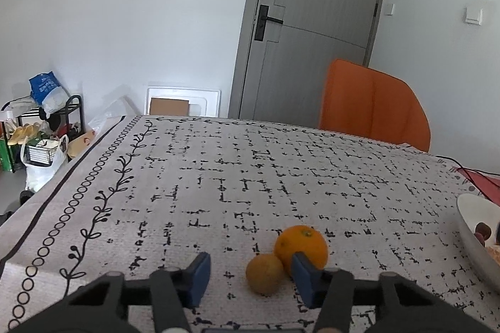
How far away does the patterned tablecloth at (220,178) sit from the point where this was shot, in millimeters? That's 273 mm.
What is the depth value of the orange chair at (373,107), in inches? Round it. Its depth is about 30 in.
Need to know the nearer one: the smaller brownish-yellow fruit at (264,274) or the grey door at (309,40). Looks like the smaller brownish-yellow fruit.
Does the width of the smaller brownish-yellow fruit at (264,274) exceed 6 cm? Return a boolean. False
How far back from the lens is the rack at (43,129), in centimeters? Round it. Approximately 126 cm.
